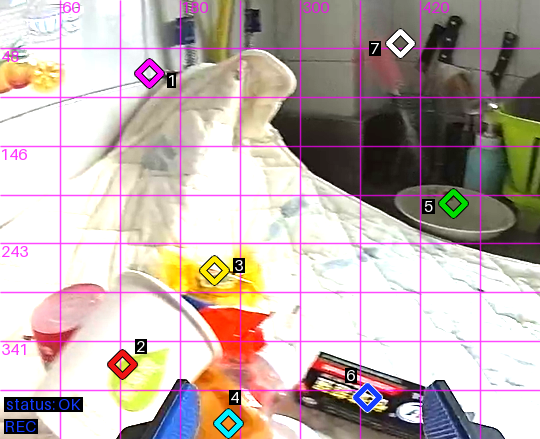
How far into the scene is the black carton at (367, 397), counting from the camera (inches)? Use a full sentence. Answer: The depth of the black carton at (367, 397) is 10.4 in.
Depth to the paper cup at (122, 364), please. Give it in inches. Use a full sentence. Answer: The paper cup at (122, 364) lies at roughly 6.3 in from the camera.
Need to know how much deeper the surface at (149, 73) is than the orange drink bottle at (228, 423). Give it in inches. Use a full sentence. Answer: The surface at (149, 73) sits deeper in the scene than the orange drink bottle at (228, 423), by 13.3 in.
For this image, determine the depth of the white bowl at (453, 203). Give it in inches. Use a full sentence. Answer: Relative to the camera, the white bowl at (453, 203) sits at a depth of 24.4 in.
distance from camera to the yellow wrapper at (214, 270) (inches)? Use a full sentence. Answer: Relative to the camera, the yellow wrapper at (214, 270) sits at a depth of 15.8 in.
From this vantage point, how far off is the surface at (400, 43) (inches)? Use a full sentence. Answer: The surface at (400, 43) appears at a camera distance of 33.0 in.
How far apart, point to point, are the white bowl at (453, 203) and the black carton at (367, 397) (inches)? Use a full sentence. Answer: A string stretched from the white bowl at (453, 203) to the black carton at (367, 397) would measure 17.7 in.
